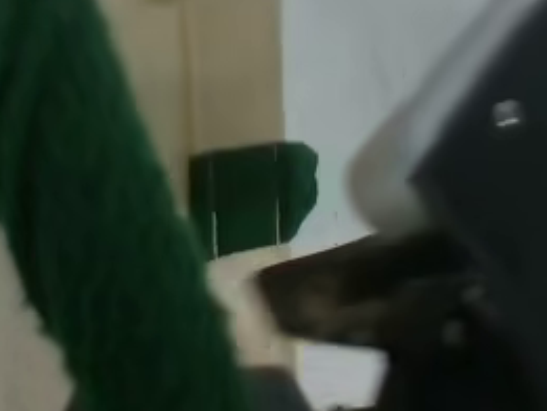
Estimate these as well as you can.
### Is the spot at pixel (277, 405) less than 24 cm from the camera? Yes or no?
Yes.

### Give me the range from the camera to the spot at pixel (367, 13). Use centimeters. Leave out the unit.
52.5

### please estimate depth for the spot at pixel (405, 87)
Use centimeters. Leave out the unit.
52.5

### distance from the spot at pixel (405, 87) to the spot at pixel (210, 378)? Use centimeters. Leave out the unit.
43.8

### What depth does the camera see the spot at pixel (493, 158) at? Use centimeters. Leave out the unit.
23.2

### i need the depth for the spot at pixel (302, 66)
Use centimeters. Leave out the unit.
51.0

